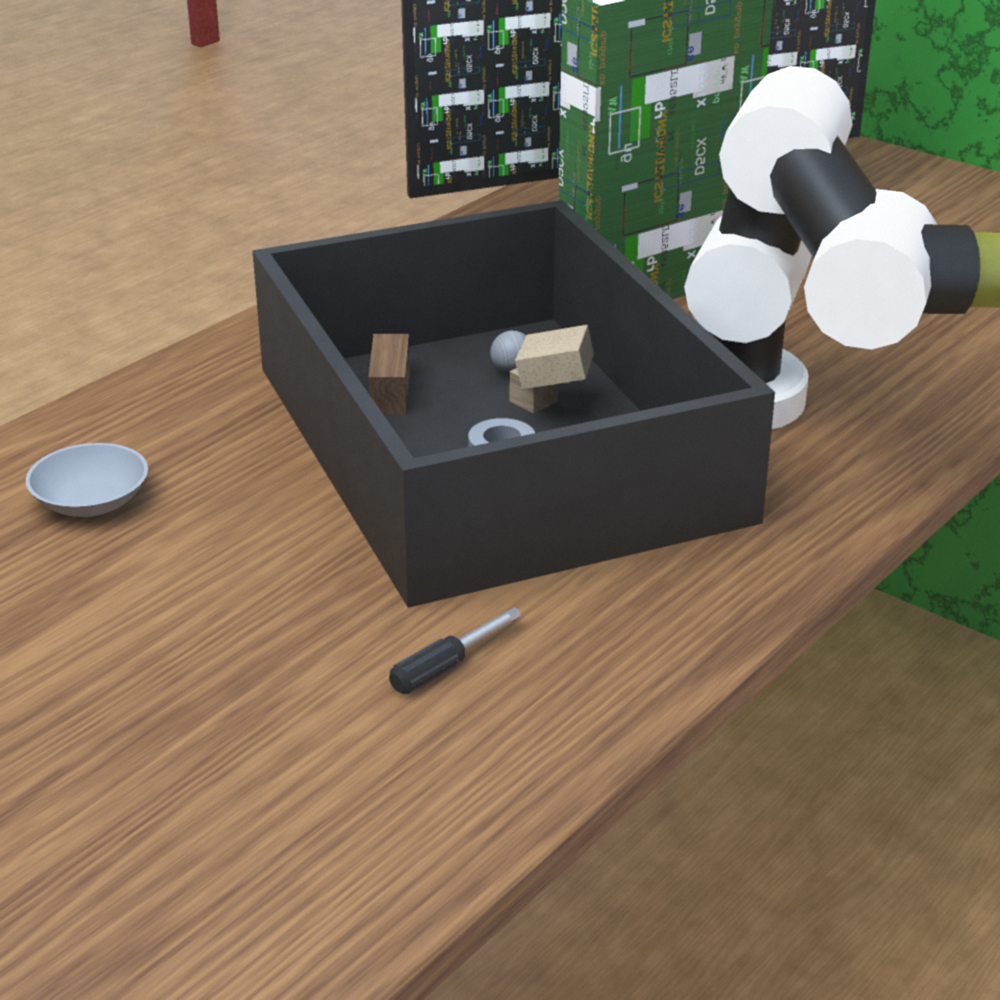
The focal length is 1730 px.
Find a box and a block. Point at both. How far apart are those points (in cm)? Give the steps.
Box: at (554, 357), depth ≈ 146.6 cm
Block: at (390, 373), depth ≈ 150.8 cm
Gap across the image ≈ 14.2 cm
Depth gap = 150.8 - 146.6 = 4.2 cm
Straight-line distance = sqrt(gap across the image^2 + depth gap^2) = sqrt(14.2^2 + 4.2^2) = 14.8 cm
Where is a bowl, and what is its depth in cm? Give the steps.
Position in the image: (87, 478)
Edge pixels: (26, 480), (143, 480)
Apparent size = 143 - 26 = 117 px
Real size ≈ 9.2 cm
Depth = focal length * real size / apparent size = 1730 * 9.2 / 117 = 136.0 cm
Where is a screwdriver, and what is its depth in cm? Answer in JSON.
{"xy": [442, 655], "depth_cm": 120.9}
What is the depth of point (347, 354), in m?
1.61
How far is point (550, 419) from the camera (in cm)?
151.6
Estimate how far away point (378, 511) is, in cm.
131.0
